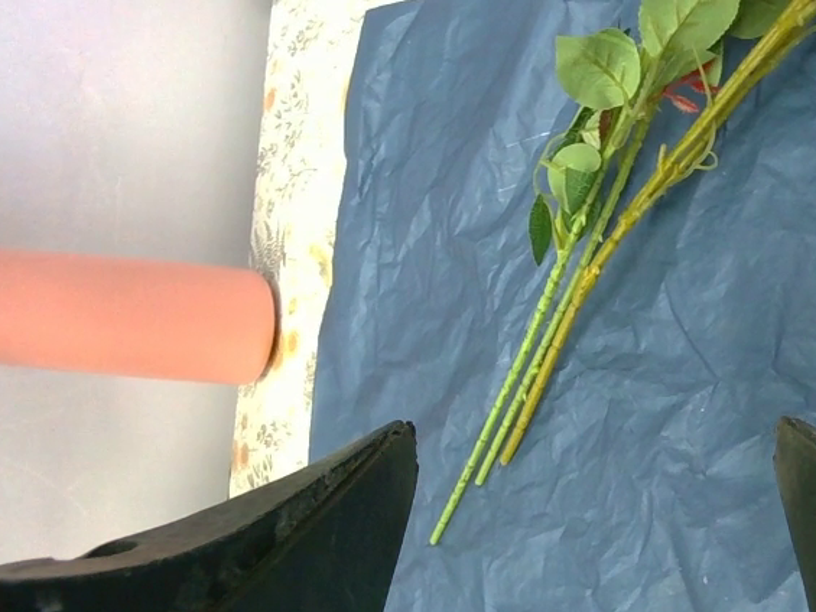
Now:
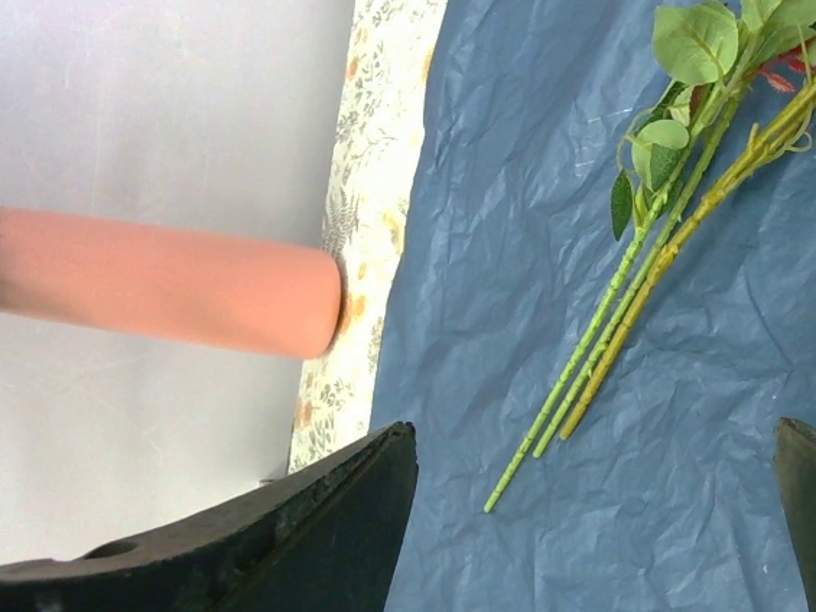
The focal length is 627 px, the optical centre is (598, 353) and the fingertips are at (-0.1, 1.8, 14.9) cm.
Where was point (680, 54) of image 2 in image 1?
[585, 80]
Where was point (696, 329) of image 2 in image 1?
[625, 347]
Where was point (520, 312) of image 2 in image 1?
[453, 340]
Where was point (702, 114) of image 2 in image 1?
[612, 136]
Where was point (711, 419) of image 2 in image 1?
[644, 435]
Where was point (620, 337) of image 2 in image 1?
[551, 359]
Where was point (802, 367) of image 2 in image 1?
[726, 378]
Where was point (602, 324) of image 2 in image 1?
[533, 347]
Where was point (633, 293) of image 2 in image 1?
[560, 315]
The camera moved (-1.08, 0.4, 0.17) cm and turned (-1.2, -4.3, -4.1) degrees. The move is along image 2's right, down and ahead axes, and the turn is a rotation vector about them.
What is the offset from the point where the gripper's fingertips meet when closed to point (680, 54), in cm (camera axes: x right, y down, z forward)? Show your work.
Same point in image 1: (585, 80)
Lens distortion: small
Without the rotation = (585, 80) rotated by (1.2, 4.3, 4.1) degrees = (652, 65)
Shift in x = 652 − 680 = -28 px
Pixels from centre = 652 − 598 = 54 px
Depth = (focal length × move right − pixels from centre × move ahead) ÷ shift = (627 × (-1.08) − 54 × 0.17) ÷ (-28) = (-677.16 − 9.18) ÷ (-28) = -686.34 ÷ (-28) = 24.5 cm
Right of the camera ≈ 3.3 cm
Down from the camera ≈ -11.8 cm
Offset = (right, down, depth) − fingertips = (3.3, -11.8, 24.5) − (-0.1, 1.8, 14.9) = (3.4, -13.6, 9.6) cm
Between the fingers? no
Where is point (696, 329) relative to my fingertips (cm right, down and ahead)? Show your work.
Same point in image 1: (625, 347)
Lens distortion: small
Without the rotation = (625, 347) rotated by (1.2, 4.3, 4.1) degrees = (673, 337)
Shift in x = 673 − 696 = -23 px
Pixels from centre = 673 − 598 = 75 px
Depth = (focal length × move right − pixels from centre × move ahead) ÷ shift = (627 × (-1.08) − 75 × 0.17) ÷ (-23) = (-677.16 − 12.75) ÷ (-23) = -689.91 ÷ (-23) = 30.0 cm
Right of the camera = (x − centre x) × depth ÷ focal length = (696 − 598) × 30.0 ÷ 627 = 4.7 cm
Down from the camera = (y − centre y) × depth ÷ focal length = (329 − 353) × 30.0 ÷ 627 = -1.1 cm
Offset = (right, down, depth) − fingertips = (4.7, -1.1, 30.0) − (-0.1, 1.8, 14.9) = (4.8, -2.9, 15.1) cm
Between the fingers? no
